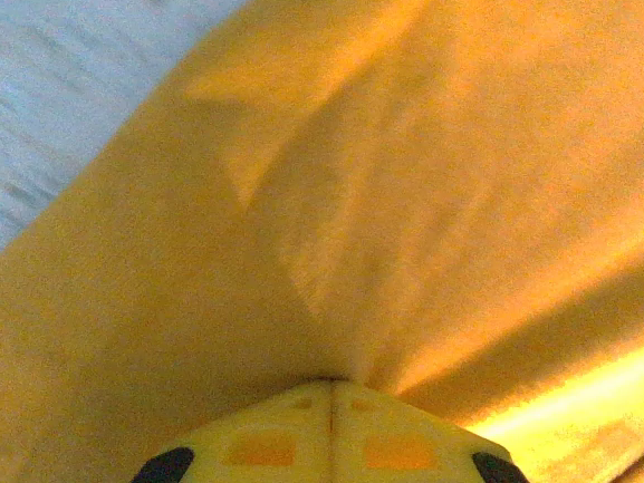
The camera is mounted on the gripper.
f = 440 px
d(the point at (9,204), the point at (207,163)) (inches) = 1.4
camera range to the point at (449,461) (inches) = 2.4
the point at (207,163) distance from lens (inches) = 2.9
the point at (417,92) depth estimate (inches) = 2.9
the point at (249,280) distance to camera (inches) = 3.2
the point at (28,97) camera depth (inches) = 2.7
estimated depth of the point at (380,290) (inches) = 3.4
